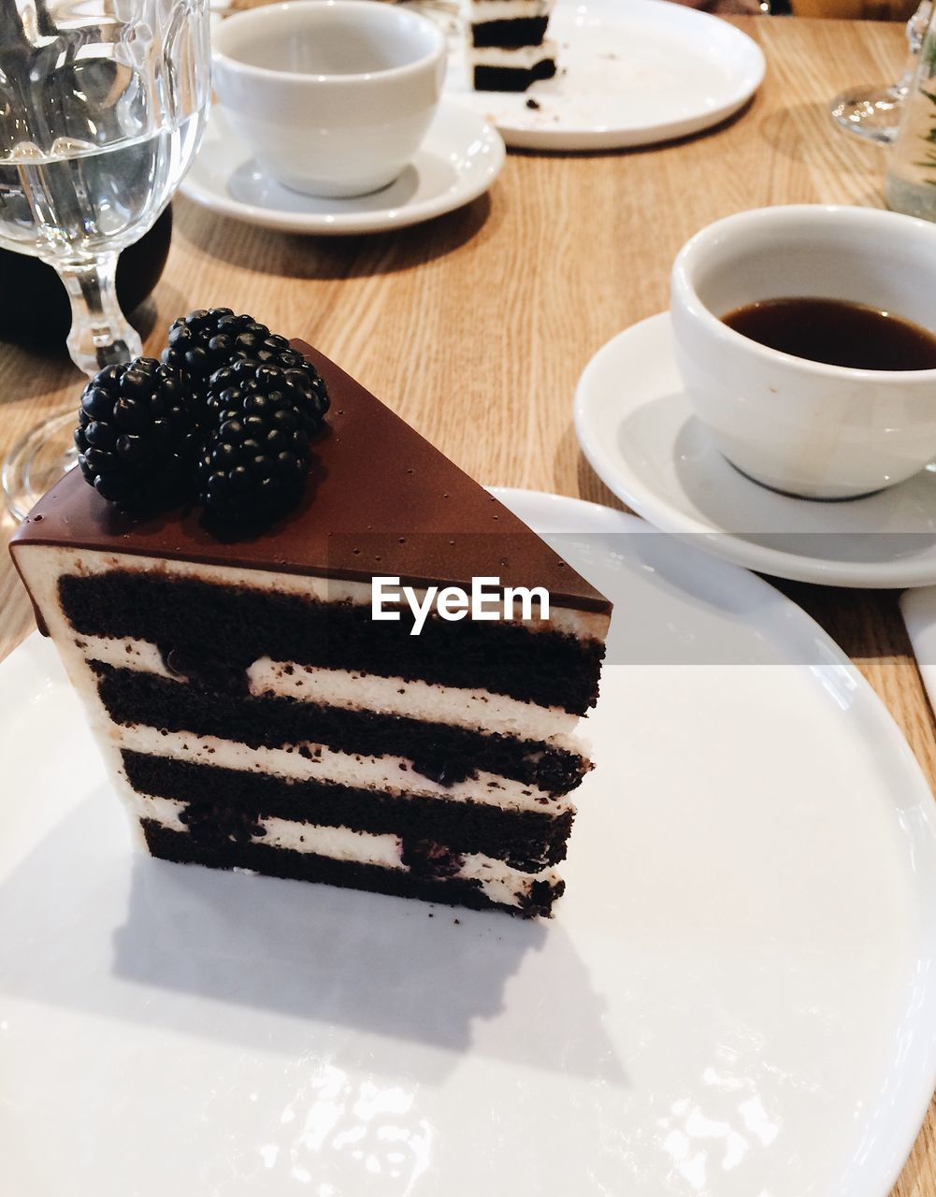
> How far away from the viewer does the triangular cake slice at 327,678 sit? Round it.
10 inches
> Tell me how far into the scene the white cream filling layer at 364,693 sits, measured from the camera. Round it.
10 inches
> What's the z-distance of the chocolate glaze topping at 341,513 from the camera? Round it.
9 inches
